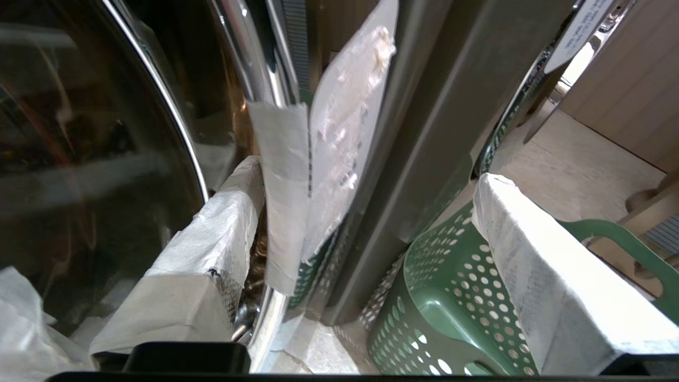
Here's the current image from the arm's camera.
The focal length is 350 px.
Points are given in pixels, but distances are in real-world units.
Next, the distance between the point at [463, 307] and the point at [449, 310]. -> around 3.1 cm
Does the point at [624, 79] or the point at [651, 214] sit farther from the camera? -> the point at [624, 79]
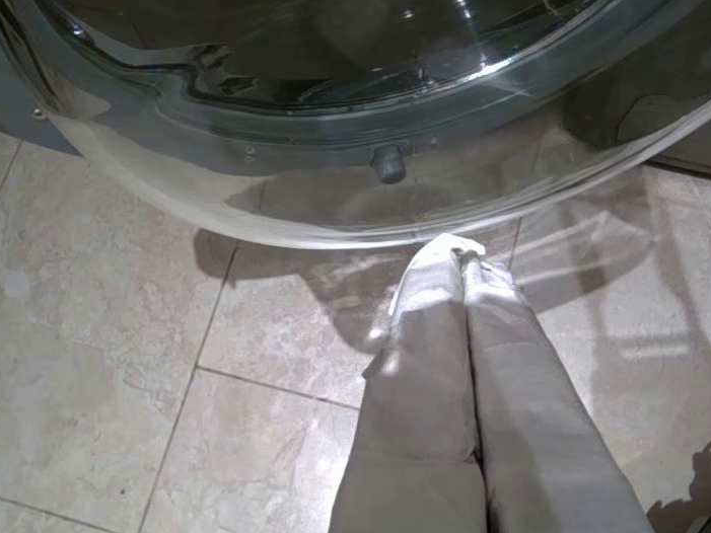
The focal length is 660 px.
Next, the distance between the point at [84, 449] and the tiled floor at [53, 422]. -> around 5.2 cm
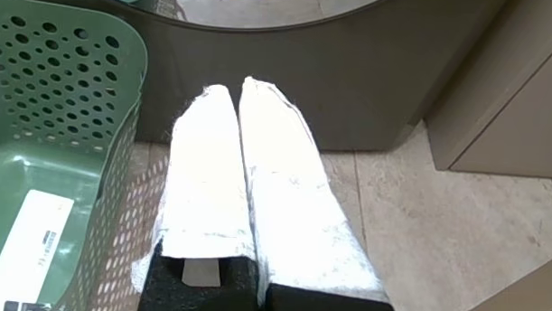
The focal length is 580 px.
Next, the distance between the point at [537, 179] and the point at [38, 197]. -> around 77.9 cm
